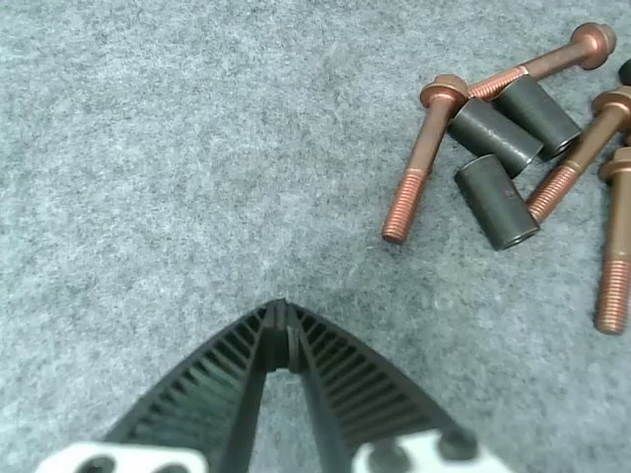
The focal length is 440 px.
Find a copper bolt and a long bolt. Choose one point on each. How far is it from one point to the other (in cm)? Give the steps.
Copper bolt: at (444, 96), depth ≈ 18.5 cm
Long bolt: at (609, 320), depth ≈ 16.1 cm
Difference across the image ≈ 10.3 cm
Depth difference = 18.5 - 16.1 = 2.4 cm
Total distance = √(difference across the image² + depth difference²) = √(10.3² + 2.4²) = 10.6 cm
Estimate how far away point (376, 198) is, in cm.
18.1
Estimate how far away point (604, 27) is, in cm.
19.8
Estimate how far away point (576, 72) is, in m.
0.209
